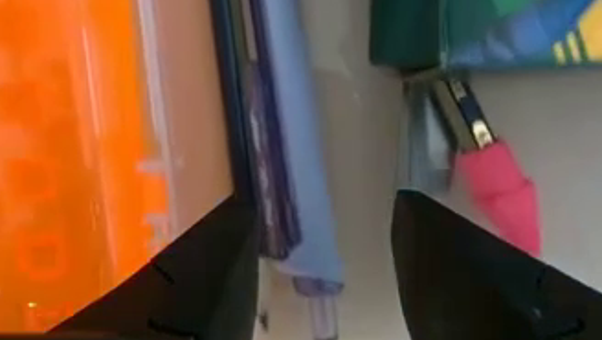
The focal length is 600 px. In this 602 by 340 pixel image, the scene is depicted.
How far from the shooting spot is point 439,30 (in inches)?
3.96

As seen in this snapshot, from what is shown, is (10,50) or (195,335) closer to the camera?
(195,335)

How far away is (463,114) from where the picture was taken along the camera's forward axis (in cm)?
12.2

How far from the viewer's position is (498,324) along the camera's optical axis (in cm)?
6.9

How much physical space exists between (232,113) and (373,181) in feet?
0.121

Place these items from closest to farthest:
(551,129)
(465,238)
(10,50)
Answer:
1. (465,238)
2. (10,50)
3. (551,129)

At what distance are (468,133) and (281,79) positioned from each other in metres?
0.040

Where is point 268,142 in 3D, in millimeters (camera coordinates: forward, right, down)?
(125, -7, -6)

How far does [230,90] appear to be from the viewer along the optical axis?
12.6 cm

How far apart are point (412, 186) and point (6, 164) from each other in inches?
3.42

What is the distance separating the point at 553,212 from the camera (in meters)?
0.144

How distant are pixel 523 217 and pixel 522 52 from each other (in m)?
0.040

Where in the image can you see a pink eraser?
[501, 192]

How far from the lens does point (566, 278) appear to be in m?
0.075

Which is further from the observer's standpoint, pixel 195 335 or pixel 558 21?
pixel 558 21

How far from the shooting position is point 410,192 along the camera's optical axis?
10.8 centimetres

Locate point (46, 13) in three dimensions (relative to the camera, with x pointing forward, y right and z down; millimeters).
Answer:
(123, -55, -34)

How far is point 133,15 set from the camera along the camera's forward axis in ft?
0.413
